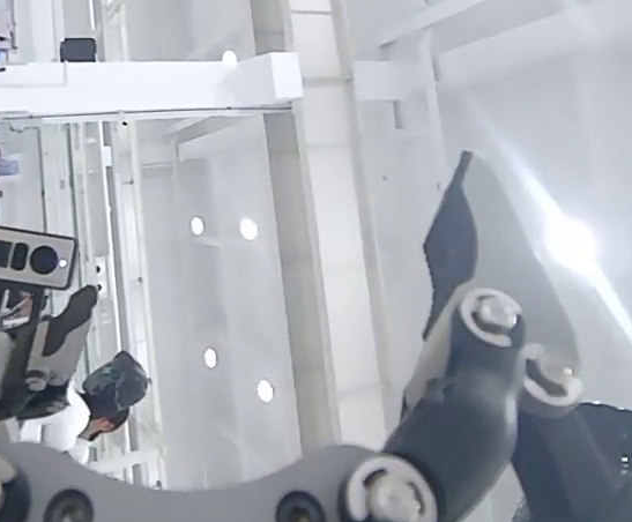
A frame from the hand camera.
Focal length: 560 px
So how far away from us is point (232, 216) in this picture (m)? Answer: roughly 9.086 m
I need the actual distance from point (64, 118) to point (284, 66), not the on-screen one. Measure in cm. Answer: roughly 350.5 cm
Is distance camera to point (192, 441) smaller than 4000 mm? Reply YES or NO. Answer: NO
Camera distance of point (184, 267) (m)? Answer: roughly 9.532 m
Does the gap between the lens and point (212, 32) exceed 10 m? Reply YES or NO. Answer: NO
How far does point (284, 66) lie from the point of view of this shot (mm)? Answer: roughly 8303 mm
